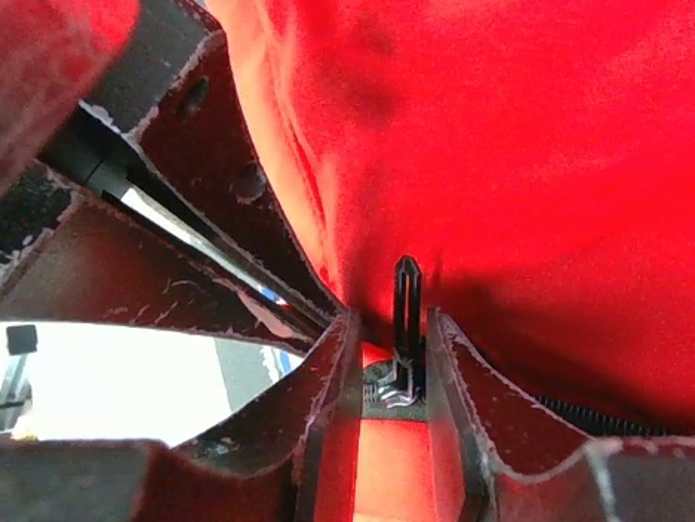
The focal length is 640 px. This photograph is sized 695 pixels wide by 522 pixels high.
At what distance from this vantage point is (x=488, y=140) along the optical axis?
5.55 inches

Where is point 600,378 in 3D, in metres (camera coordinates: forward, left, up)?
(0.122, -0.050, -0.023)

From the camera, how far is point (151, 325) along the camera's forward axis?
130mm

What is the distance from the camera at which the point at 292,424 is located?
85mm

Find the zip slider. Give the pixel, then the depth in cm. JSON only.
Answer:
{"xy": [393, 393], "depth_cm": 15.5}

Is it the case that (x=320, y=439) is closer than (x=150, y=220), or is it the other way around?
(x=320, y=439)

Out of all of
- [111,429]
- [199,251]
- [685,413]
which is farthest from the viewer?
[111,429]

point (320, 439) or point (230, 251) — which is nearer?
point (320, 439)

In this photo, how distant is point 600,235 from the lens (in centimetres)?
11.8

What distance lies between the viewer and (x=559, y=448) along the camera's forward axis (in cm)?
7.3

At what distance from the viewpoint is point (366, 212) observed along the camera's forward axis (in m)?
0.175

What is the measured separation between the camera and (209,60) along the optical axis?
10.1 centimetres

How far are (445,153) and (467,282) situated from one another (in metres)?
0.032

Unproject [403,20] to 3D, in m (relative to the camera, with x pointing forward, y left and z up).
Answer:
(0.159, -0.014, 0.060)

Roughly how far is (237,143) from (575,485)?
9.7 centimetres

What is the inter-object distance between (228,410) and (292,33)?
159 mm

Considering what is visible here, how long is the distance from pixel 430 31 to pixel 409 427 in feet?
0.315

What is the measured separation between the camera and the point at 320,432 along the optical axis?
0.082 m
